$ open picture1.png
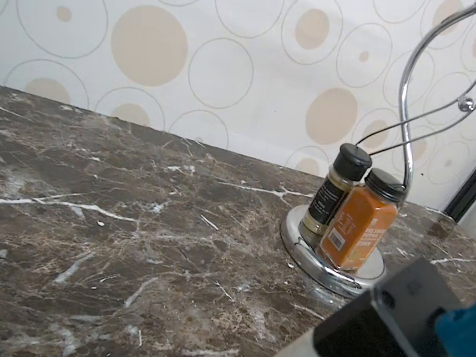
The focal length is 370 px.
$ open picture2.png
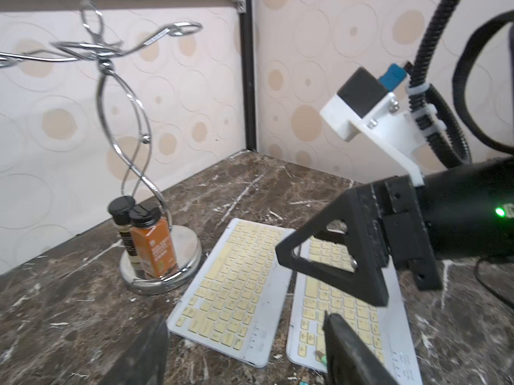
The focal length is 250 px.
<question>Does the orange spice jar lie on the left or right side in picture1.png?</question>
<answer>right</answer>
